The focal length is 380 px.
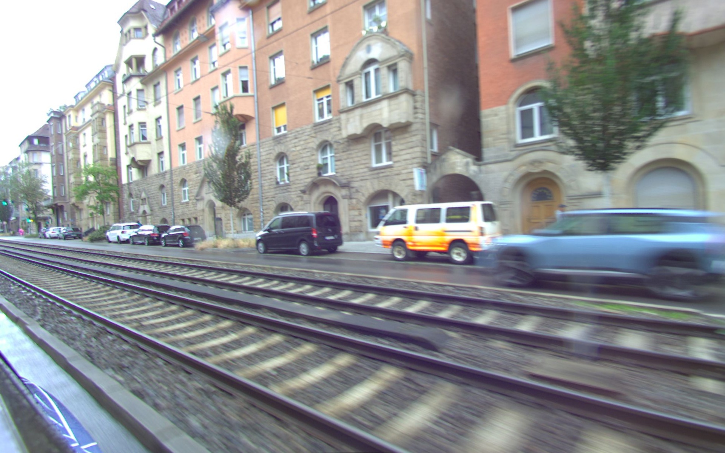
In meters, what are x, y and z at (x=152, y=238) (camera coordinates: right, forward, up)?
(-14.70, 27.10, -0.89)

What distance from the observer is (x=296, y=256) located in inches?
659

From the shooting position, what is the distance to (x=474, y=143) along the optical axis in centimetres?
2282

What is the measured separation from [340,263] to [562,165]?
8.98 metres

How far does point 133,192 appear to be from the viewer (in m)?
41.5

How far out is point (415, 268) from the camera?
41.9 feet

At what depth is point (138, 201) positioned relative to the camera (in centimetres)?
3993

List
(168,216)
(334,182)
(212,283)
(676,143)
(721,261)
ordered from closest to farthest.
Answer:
(721,261) < (212,283) < (676,143) < (334,182) < (168,216)

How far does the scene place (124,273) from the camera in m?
11.7

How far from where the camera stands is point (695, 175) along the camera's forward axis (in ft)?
39.3

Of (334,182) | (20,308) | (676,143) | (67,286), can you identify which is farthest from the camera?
(334,182)

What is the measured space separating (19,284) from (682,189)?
2033 cm

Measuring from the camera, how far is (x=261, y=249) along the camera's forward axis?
18517 millimetres

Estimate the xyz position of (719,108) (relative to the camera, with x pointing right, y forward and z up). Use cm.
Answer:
(1086, 1130, 339)

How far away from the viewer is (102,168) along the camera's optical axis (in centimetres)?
3795

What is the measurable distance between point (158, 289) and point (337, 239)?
28.4 feet

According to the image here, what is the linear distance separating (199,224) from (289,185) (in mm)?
11751

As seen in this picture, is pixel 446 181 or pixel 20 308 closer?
pixel 20 308

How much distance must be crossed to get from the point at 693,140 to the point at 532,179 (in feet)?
16.1

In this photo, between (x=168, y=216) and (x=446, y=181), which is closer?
(x=446, y=181)

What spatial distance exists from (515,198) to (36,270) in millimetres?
19553

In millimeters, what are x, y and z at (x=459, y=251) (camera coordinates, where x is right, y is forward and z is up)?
(3253, 11953, -801)

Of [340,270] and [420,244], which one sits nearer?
[340,270]
